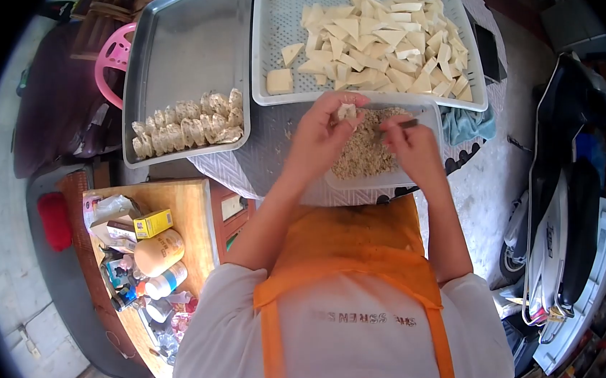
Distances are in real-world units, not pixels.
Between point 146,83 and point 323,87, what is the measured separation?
43.3 cm

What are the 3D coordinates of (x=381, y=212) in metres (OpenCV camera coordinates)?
(0.164, 0.047, 0.440)

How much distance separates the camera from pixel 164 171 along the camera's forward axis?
3.660ft

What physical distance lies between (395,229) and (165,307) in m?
0.792

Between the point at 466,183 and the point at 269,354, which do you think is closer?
the point at 269,354

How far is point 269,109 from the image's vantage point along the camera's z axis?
0.399 metres

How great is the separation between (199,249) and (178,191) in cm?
18.8

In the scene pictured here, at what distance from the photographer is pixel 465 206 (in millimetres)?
1031

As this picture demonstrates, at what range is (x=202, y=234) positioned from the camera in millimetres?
604

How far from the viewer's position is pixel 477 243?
3.416 feet

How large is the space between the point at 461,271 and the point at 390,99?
0.317 metres

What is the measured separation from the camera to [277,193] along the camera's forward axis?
290mm

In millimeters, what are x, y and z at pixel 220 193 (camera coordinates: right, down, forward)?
(-280, 13, 721)

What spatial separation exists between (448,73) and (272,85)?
0.342 meters

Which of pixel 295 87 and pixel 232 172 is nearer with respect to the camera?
pixel 295 87

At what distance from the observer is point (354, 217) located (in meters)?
0.416

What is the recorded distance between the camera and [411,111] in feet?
1.147

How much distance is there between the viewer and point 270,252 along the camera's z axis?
1.031ft

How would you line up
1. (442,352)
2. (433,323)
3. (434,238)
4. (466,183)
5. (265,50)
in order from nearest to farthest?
(442,352)
(433,323)
(434,238)
(265,50)
(466,183)

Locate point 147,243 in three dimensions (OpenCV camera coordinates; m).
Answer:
(-0.421, 0.137, 0.475)

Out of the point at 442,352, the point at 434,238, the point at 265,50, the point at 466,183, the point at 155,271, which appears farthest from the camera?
the point at 466,183

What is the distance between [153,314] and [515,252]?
169.9 centimetres

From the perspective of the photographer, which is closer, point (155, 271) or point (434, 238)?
point (434, 238)
